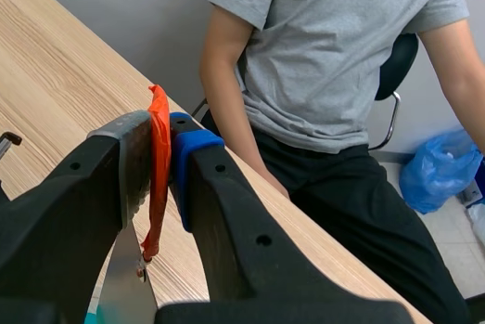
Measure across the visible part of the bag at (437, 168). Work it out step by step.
True size ≈ 25.1 cm
Opposite edges: (421, 147), (457, 194)
Size in pixels = sqrt((457 - 421)^2 + (194 - 147)^2) = 59 px
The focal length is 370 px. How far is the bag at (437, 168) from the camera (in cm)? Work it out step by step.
Distance from the camera = focal length * true size / size in pixels = 370 * 25.1 / 59 = 157.4 cm
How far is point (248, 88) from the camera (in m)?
0.840
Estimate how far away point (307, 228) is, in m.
0.514
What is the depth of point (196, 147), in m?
0.101
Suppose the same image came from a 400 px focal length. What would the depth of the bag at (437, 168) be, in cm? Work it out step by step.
Distance from the camera = focal length * true size / size in pixels = 400 * 25.1 / 59 = 170.2 cm
